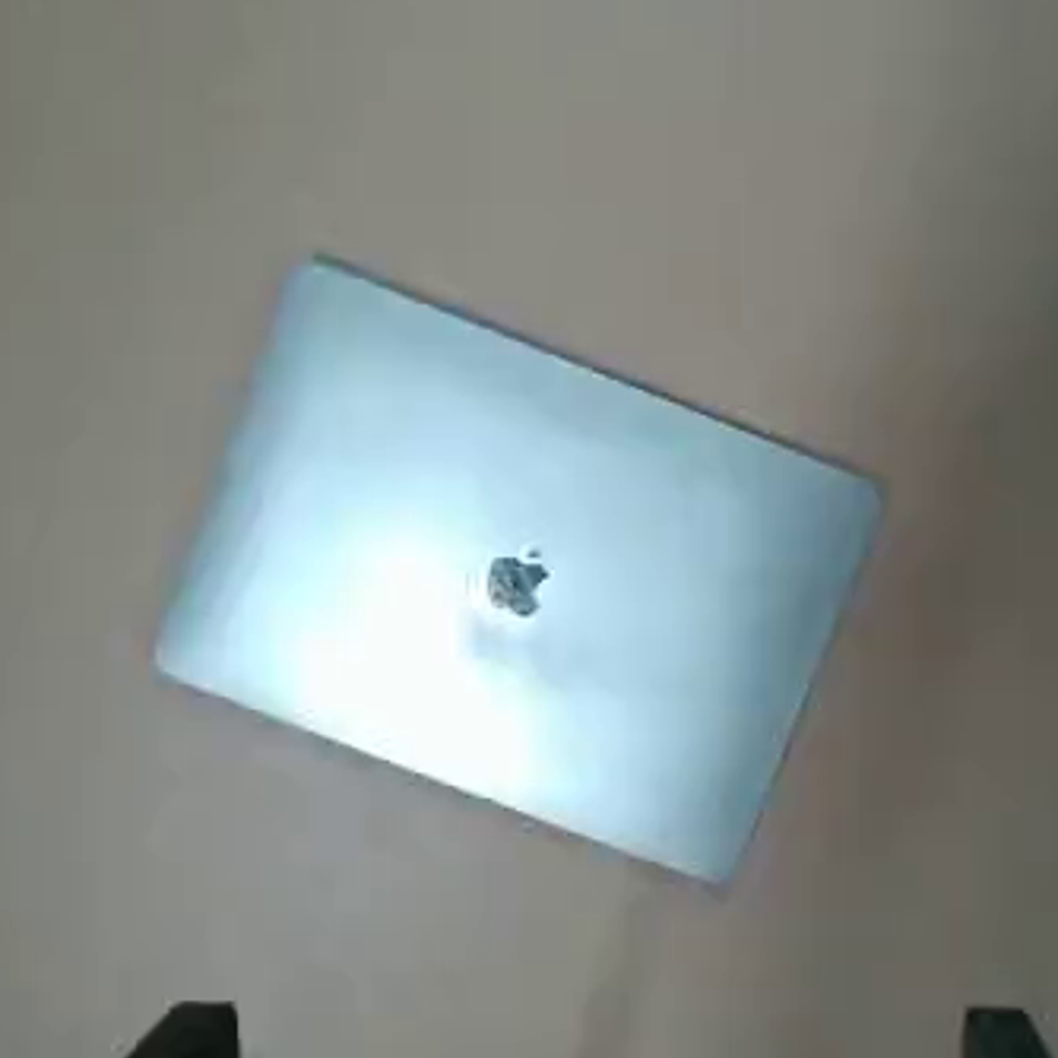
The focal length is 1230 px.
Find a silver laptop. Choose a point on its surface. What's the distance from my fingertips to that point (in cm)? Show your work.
Where the fingertips would meet: at (608, 1024), depth ≈ 15.6 cm
Silver laptop: at (495, 568), depth ≈ 60.4 cm
Ahead = object depth − fingertip depth = 60.4 − 15.6 = 44.8 cm
Right of the fingertips ≈ -7.9 cm
Down from the fingertips ≈ -7.9 cm
Straight-line distance = √(ahead² + right² + down²) = √(44.8² + (-7.9)² + (-7.9)²) = 46.2 cm
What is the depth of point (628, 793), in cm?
61.4
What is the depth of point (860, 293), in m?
0.60
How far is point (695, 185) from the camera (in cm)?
59.2
